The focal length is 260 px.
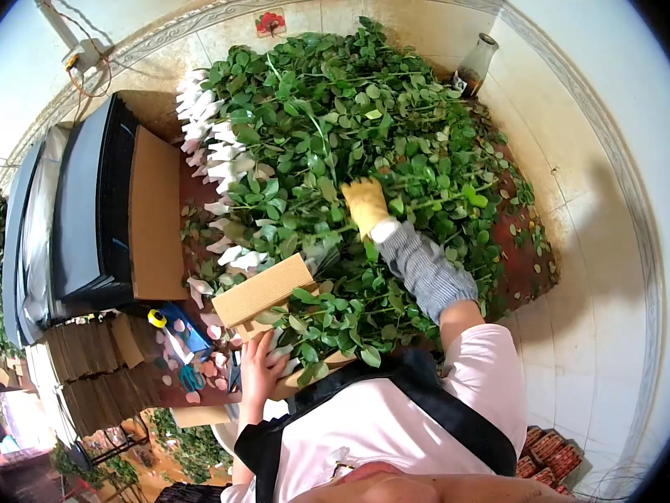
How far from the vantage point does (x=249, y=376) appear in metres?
0.446

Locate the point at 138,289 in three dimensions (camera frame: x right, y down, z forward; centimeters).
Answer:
(-47.0, 9.3, 48.0)

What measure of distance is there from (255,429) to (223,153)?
57.1 cm

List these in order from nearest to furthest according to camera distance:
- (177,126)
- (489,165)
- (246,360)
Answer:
(246,360) < (177,126) < (489,165)

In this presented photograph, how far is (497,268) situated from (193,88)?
1.057 metres

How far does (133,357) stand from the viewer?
531mm

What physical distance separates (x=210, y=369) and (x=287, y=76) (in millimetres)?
836

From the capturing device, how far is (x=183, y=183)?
0.758 metres

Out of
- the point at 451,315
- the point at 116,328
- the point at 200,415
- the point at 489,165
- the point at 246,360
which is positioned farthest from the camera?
the point at 489,165

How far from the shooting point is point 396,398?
248 mm

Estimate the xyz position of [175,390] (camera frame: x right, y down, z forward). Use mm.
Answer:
(-497, 443, 611)

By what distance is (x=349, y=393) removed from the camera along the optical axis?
0.957 ft

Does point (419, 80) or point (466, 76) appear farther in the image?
point (466, 76)

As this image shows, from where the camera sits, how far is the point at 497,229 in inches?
29.21

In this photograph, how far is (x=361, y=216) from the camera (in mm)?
535

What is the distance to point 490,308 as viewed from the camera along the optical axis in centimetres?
69.1

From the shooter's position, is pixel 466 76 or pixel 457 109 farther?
pixel 466 76

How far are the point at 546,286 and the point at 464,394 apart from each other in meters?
0.882

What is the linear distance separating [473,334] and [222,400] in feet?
2.425

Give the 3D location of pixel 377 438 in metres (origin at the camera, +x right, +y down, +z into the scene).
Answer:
(0.045, 0.188, 0.208)

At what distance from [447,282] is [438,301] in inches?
1.46

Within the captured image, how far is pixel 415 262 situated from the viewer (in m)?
0.467

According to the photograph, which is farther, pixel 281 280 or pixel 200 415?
pixel 200 415
